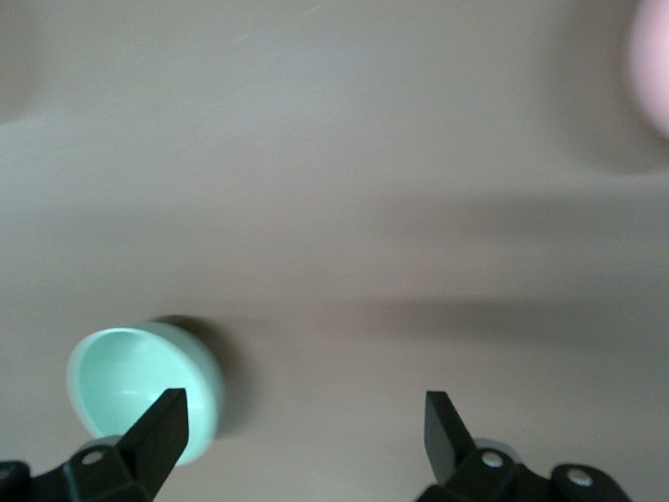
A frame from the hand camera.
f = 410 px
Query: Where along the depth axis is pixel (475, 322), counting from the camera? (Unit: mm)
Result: Around 324 mm.
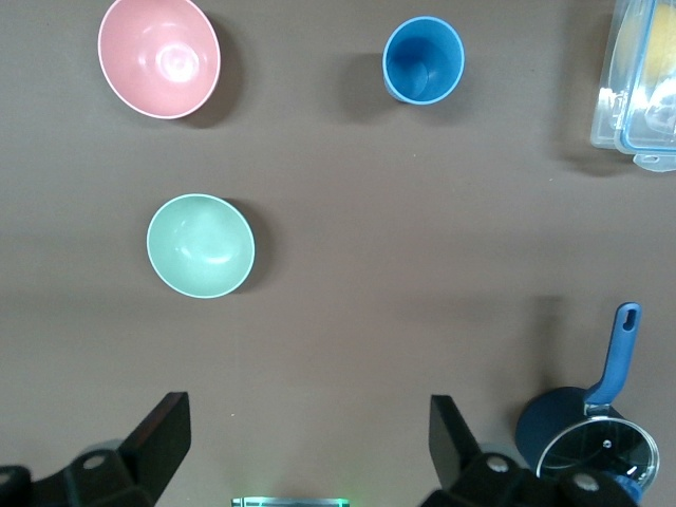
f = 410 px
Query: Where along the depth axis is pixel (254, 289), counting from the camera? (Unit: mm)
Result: Around 515 mm.
